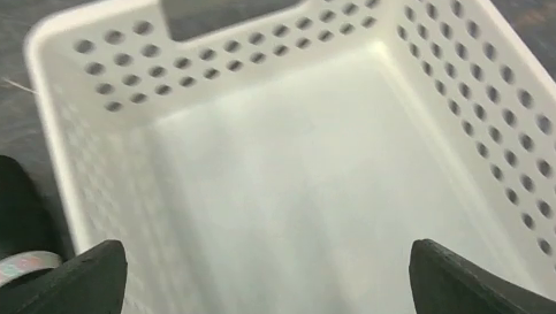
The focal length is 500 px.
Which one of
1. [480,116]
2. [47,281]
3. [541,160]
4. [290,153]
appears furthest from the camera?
[290,153]

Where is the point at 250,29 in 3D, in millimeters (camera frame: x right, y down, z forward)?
(-15, -70, 278)

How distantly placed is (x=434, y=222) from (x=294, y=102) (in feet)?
0.359

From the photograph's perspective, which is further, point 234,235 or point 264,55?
point 264,55

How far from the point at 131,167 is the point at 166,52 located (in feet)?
0.227

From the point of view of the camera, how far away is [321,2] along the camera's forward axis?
285 millimetres

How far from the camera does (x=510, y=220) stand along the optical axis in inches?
10.40

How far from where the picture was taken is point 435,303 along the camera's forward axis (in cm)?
12.5

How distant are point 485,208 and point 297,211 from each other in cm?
10.5

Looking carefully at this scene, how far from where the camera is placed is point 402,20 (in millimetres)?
305

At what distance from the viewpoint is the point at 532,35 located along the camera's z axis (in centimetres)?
34.3

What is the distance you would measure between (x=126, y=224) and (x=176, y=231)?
0.027 meters

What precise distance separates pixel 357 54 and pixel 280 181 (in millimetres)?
103

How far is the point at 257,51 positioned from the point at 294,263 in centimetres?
12.4

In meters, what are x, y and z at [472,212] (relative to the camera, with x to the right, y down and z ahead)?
(0.109, 0.031, 0.278)

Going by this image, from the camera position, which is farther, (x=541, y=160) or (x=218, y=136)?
(x=218, y=136)

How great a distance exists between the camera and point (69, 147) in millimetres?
211

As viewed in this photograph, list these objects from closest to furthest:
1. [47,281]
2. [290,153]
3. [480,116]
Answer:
[47,281] → [480,116] → [290,153]

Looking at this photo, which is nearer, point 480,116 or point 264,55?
point 480,116

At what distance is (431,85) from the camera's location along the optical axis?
297 millimetres

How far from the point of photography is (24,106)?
0.309 meters

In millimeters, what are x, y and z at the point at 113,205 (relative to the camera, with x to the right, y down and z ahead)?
(-85, 25, 254)

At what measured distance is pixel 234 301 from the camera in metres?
0.251
